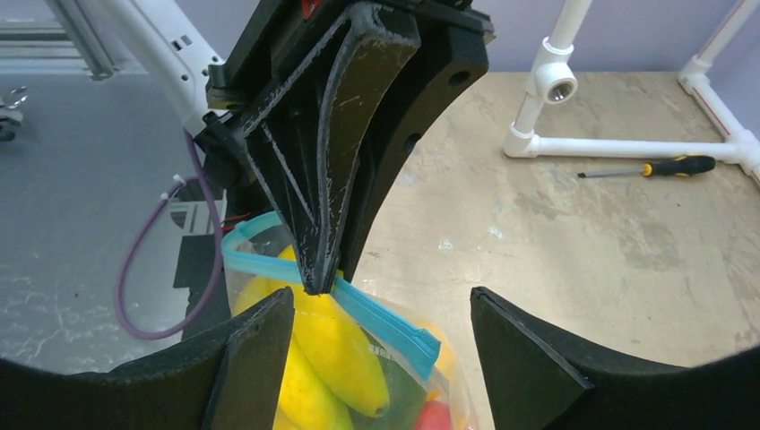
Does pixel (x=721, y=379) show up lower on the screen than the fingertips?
yes
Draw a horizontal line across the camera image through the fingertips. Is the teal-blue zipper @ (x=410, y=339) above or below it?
below
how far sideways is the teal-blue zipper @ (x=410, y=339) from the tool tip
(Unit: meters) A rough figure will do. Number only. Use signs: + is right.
0.01
